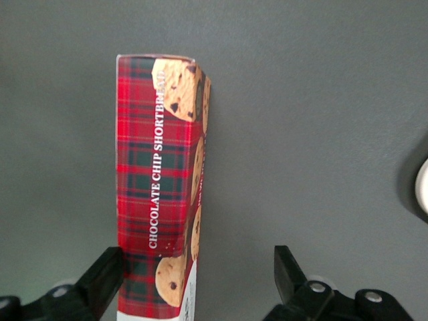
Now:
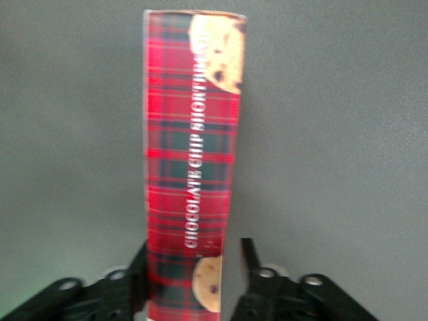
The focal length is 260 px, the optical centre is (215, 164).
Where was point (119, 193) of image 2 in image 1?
[103, 204]
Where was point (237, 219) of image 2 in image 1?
[212, 227]
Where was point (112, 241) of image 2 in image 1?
[96, 248]
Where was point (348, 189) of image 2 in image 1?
[309, 200]
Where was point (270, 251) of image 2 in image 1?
[241, 256]
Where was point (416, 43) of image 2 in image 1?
[361, 76]
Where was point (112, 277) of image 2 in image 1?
on the gripper
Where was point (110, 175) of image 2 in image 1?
[95, 187]
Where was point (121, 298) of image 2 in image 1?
on the gripper
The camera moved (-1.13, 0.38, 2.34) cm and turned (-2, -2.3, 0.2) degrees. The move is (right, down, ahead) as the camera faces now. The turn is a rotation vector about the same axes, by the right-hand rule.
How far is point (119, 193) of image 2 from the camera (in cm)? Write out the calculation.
Match in image 1: (103, 204)
Lens distortion: small
Without the rotation = (103, 204) rotated by (2, 2.3, -0.2) degrees = (116, 195)
Disparity in x = 116 - 119 = -3 px, too small to triangulate
Depth by eye ≈ 20.6 cm
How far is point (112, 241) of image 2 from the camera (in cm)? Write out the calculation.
Match in image 1: (96, 248)
Lens distortion: small
Without the rotation = (96, 248) rotated by (2, 2.3, -0.2) degrees = (110, 237)
Disparity in y = 237 - 241 = -4 px, too small to triangulate
Depth by eye ≈ 21.5 cm
